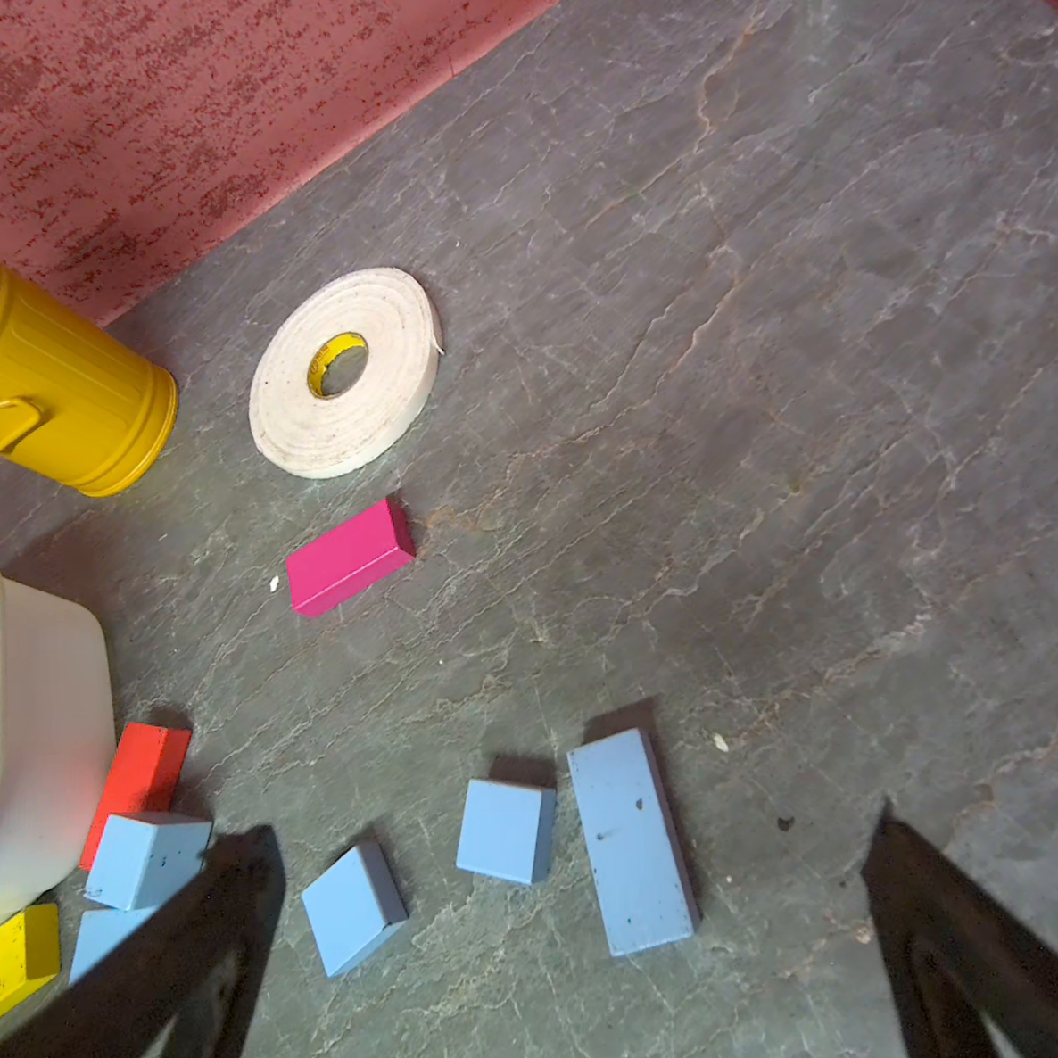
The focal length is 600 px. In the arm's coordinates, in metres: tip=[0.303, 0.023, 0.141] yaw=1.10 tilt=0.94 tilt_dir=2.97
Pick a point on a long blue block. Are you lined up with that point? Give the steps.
Long blue block: at (634, 844)
Going straight down, the gripper lands at: (709, 840)
Gap right in the image ~ -0.022 m
Gap up in the image ~ -0.001 m
Image right, in the arm's axes = (cos(yaw), sin(yaw)) = (cos(1.10), sin(1.10)) = (0.454, 0.891)
Image up, in the arm's axes = (-sin(yaw), cos(yaw)) = (-0.891, 0.454)
Move = gap right * image right + gap up * image up = -0.022 * (0.454, 0.891) + (-0.001) * (-0.891, 0.454) = (-0.009, -0.020) m
New position = tip + move = (0.303, 0.023) + (-0.009, -0.020) = (0.294, 0.003) m
Length of the move = sqrt((-0.009)**2 + (-0.020)**2) = 0.022 m
Lined up (within 0.02 m)? 0.022 >= 0.02, so no
